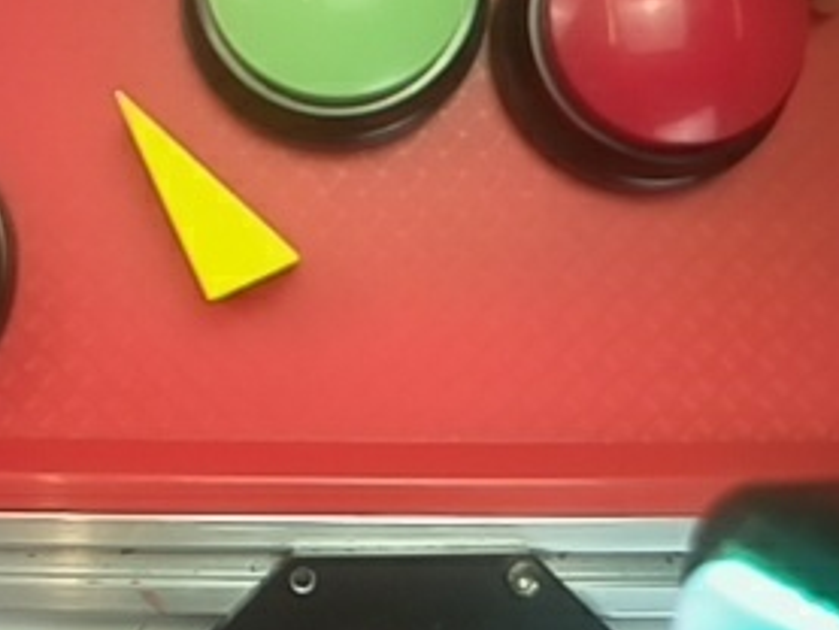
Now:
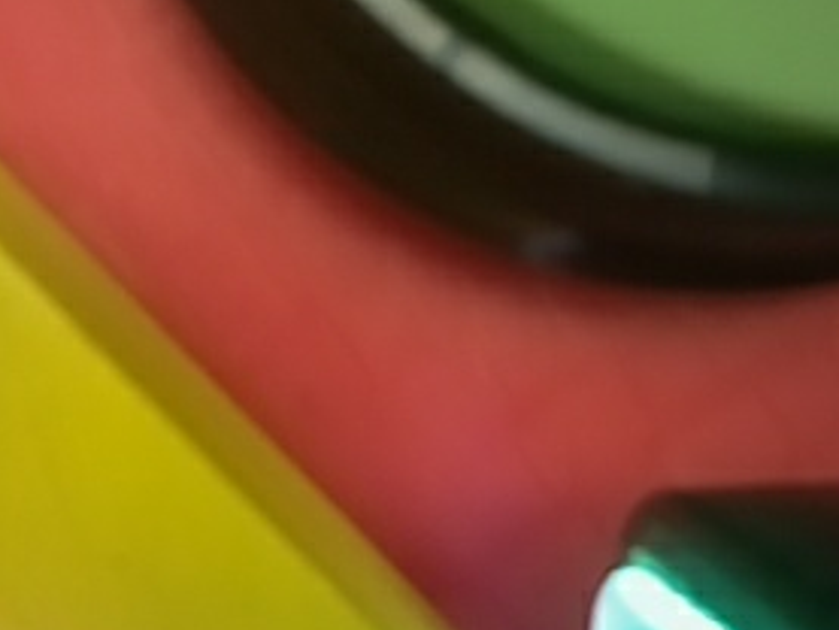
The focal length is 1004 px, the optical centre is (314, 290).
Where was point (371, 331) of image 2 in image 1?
[279, 174]
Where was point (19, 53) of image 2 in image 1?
[176, 117]
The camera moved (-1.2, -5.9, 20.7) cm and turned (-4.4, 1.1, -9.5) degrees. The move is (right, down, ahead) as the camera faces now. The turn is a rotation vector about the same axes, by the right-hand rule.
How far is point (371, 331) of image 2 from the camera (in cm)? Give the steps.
In image 1: (279, 174)
Lens distortion: small
With the camera's turn undone = (279, 174) rotated by (4.4, -1.1, 9.5) degrees = (286, 89)
Parallax in y = 89 - 331 = -242 px
Pixels from centre = 89 - 290 = -201 px
Depth = (focal length * move down - pixels from centre * move ahead) / parallax = (1004 * (-5.9) - (-201) * 20.7) / (-242) = (-5923.6 - (-4160.7)) / (-242) = -1762.9 / (-242) = 7.3 cm
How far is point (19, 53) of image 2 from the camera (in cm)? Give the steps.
In image 1: (176, 117)
Lens distortion: small
With the camera's turn undone = (176, 117) rotated by (4.4, -1.1, 9.5) degrees = (191, 14)
Parallax in x = 191 - 19 = 172 px
Pixels from centre = 191 - 314 = -123 px
Depth = (focal length * move right - pixels from centre * move ahead) / parallax = (1004 * (-1.2) - (-123) * 20.7) / 172 = (-1204.8 - (-2546.1)) / 172 = 1341.3 / 172 = 7.8 cm
